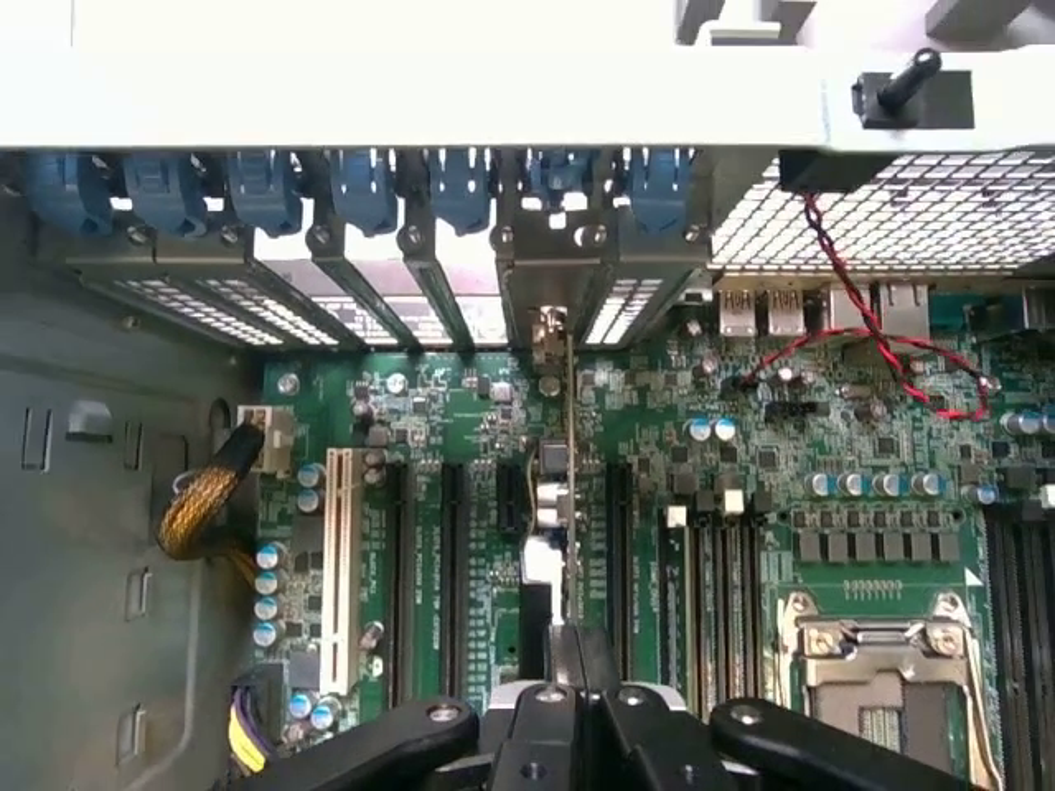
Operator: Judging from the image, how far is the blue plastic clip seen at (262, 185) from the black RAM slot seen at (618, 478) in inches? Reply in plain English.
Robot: Roughly 6.3 inches.
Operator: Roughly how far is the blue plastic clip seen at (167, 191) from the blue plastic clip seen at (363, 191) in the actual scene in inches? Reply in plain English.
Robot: It's about 1.6 inches.
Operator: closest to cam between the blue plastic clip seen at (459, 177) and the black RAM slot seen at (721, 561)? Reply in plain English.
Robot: That's the blue plastic clip.
